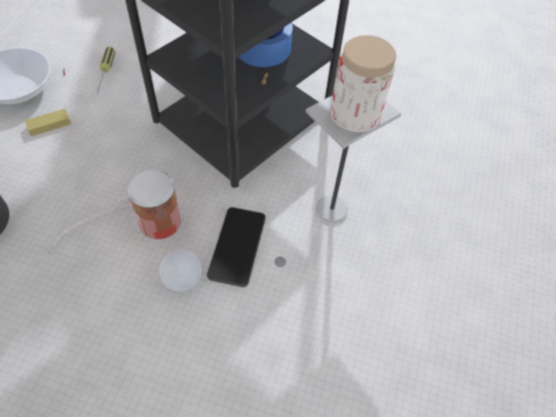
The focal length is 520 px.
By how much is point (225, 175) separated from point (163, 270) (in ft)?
0.816

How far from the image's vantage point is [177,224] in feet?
2.968

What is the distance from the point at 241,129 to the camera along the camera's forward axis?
103.8 cm

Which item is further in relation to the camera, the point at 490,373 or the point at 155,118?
the point at 155,118

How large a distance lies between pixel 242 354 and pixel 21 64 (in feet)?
2.611

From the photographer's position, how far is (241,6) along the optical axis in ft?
2.583

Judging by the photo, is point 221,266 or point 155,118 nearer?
point 221,266

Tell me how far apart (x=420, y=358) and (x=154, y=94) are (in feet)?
2.204

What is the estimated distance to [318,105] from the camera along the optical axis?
748mm

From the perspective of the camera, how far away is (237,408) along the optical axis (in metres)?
0.756

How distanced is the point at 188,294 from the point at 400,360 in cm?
35.4

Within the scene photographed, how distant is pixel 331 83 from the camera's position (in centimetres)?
101.7

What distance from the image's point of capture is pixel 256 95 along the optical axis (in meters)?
0.888

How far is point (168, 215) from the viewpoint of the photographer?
86.0 centimetres

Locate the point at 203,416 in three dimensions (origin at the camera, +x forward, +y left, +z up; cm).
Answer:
(74.8, 10.7, -30.0)

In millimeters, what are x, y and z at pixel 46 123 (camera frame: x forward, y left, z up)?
(1024, 456, 167)

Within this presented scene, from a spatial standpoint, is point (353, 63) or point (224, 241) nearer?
point (353, 63)
